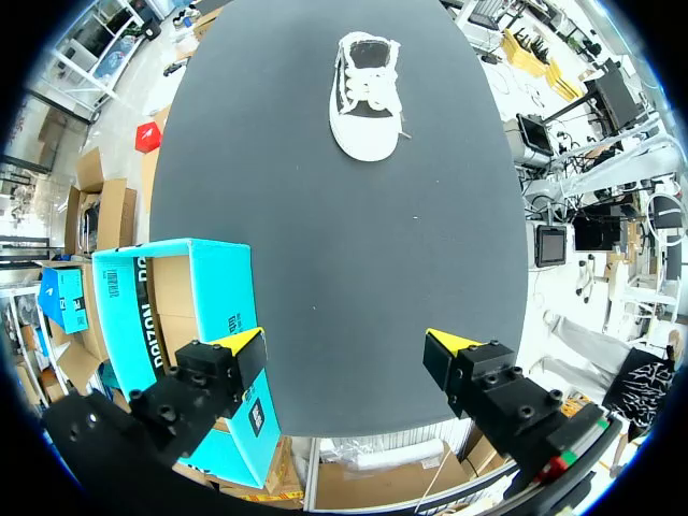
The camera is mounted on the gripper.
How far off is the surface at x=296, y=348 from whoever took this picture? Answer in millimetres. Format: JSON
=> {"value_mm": 315}
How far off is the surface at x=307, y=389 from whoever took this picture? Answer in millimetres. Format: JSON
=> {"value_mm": 316}
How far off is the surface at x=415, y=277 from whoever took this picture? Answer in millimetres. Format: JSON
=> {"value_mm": 318}
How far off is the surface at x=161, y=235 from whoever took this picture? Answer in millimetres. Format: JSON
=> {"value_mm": 308}
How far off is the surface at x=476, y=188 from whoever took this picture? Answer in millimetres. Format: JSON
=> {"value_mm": 319}
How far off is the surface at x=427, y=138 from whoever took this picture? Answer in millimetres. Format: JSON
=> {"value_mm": 316}
